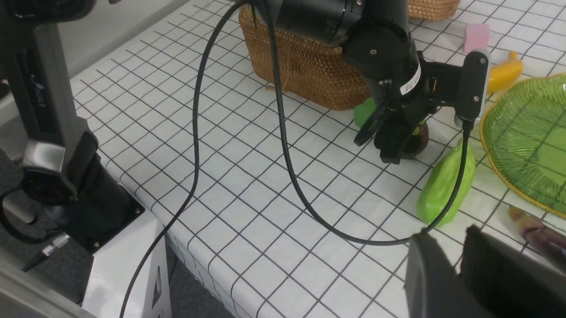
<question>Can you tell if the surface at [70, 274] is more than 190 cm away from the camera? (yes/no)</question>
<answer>no</answer>
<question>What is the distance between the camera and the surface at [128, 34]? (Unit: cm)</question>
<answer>100.9 cm</answer>
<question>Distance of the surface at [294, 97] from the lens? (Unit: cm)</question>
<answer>69.7 cm</answer>
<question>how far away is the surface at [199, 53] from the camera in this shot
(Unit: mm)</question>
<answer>855 mm</answer>
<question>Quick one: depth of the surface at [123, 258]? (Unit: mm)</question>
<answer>575 mm</answer>
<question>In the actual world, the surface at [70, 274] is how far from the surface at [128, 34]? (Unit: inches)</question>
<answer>39.3 in</answer>
